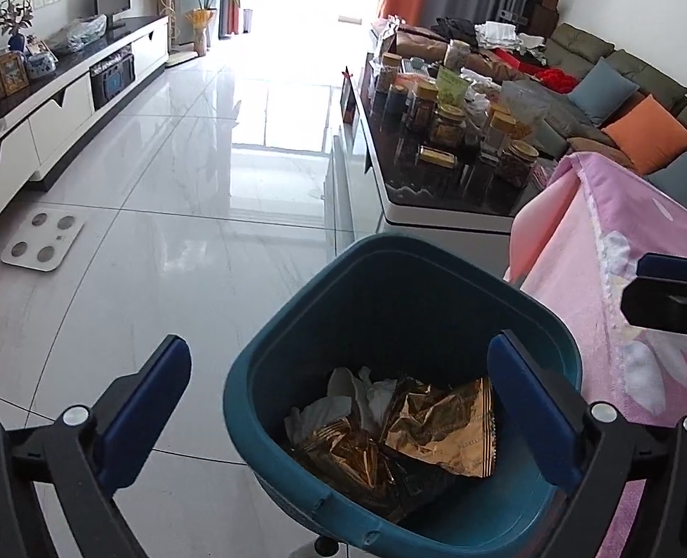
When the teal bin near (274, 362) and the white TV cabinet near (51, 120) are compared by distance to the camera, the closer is the teal bin.
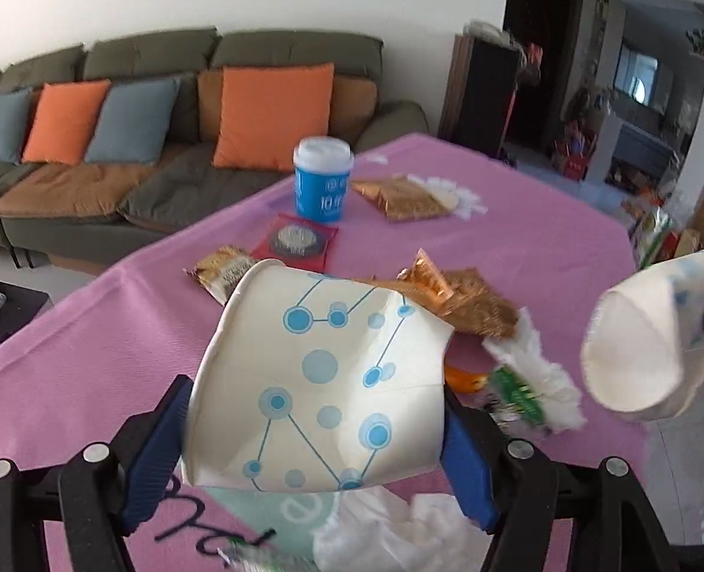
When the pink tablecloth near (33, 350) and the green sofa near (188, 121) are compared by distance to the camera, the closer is the pink tablecloth.
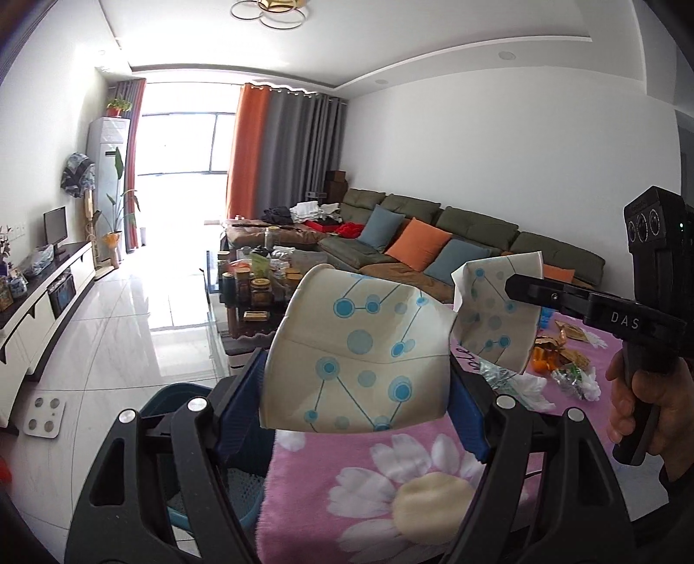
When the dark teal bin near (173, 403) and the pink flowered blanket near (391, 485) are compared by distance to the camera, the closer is the pink flowered blanket.
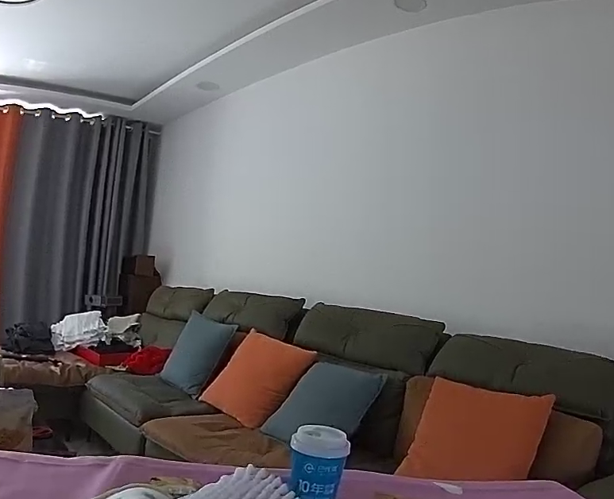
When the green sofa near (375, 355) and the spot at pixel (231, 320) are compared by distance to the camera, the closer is the green sofa near (375, 355).
